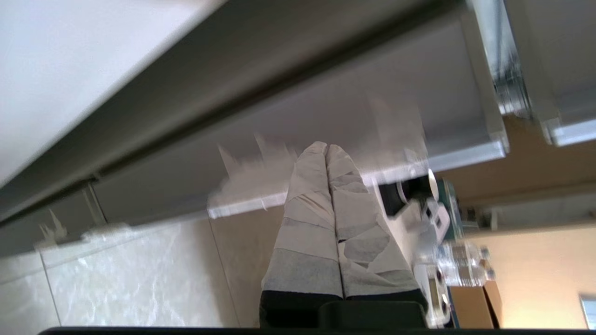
Which lies at a shorter distance from the camera: the surface at (x=443, y=209) or the surface at (x=475, y=198)? Use a full sentence.

Of the surface at (x=443, y=209) and the surface at (x=475, y=198), the one in front from the camera's view is the surface at (x=443, y=209).

Is the surface at (x=149, y=248) further back in the scene than the surface at (x=217, y=258)? Answer yes or no.

no

how far is it the surface at (x=145, y=317) to the surface at (x=443, y=209)
Use a full sentence.

The distance of the surface at (x=145, y=317) from the surface at (x=443, y=209) is about 1.11 metres.

How far away does the surface at (x=145, y=317) sit from the point where this was shot? Use a full sentence.

Seen from the camera, the surface at (x=145, y=317) lies at a depth of 1.06 metres.

From where this photo was taken, how far away is the surface at (x=469, y=211)? Use a full sentence.

The surface at (x=469, y=211) sits 2.56 metres from the camera.

How far away from the viewer does the surface at (x=206, y=226) sit? Use a full sentence.

Seen from the camera, the surface at (x=206, y=226) lies at a depth of 1.34 metres.

